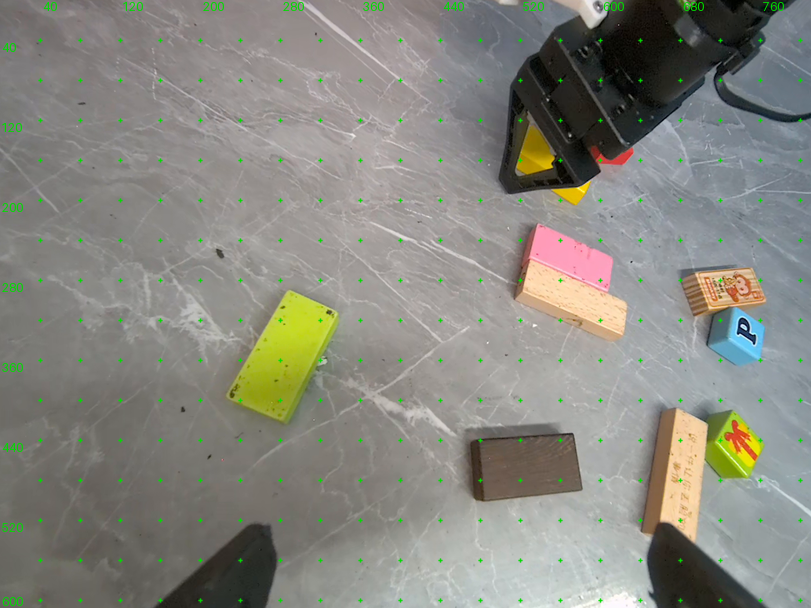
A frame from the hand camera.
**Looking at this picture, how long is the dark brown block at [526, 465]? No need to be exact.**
6 centimeters

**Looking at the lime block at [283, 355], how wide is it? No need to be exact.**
3 centimeters

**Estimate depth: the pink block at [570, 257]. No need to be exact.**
27 centimeters

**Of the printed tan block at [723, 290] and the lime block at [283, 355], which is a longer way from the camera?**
the printed tan block

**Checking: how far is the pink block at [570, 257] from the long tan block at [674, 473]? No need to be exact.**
14 centimeters

